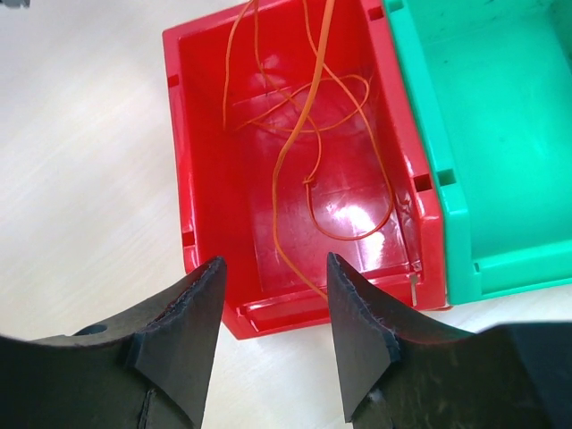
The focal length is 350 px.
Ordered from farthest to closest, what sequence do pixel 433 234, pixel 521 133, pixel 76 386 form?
pixel 521 133, pixel 433 234, pixel 76 386

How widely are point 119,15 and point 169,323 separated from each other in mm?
349

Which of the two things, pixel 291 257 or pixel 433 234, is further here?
pixel 291 257

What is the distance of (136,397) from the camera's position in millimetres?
62

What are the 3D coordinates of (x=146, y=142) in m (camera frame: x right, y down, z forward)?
(-0.116, -0.061, 0.289)

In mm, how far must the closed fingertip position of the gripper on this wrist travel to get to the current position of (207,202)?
63

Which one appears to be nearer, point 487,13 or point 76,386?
point 76,386

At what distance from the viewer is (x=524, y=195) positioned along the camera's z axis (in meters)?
0.209

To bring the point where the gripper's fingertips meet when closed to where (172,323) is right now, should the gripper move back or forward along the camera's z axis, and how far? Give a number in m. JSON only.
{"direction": "back", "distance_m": 0.069}

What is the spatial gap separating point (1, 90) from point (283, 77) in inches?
11.81

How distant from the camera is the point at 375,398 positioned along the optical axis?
66mm

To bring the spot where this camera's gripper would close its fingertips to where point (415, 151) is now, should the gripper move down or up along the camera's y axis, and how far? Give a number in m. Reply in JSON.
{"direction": "up", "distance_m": 0.048}

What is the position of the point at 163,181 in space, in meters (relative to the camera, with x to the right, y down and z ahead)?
(-0.098, -0.028, 0.278)

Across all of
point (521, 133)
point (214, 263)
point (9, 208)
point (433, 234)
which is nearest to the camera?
point (214, 263)

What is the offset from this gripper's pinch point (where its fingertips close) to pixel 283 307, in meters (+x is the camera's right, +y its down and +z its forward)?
(0.003, 0.030, 0.044)

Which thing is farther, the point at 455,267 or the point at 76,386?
the point at 455,267

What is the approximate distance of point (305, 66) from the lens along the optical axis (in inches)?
9.25

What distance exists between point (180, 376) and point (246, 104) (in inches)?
8.55

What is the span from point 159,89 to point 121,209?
0.105 metres

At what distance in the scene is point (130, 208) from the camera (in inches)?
11.07

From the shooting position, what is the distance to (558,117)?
0.211 m

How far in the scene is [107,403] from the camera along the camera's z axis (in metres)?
0.057

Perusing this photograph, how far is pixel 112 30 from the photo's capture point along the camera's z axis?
0.323m

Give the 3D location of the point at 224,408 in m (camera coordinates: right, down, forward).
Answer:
(-0.042, 0.128, 0.234)

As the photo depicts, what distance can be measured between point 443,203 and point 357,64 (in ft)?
0.444

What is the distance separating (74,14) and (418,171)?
0.369 metres

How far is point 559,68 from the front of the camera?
21.6 centimetres
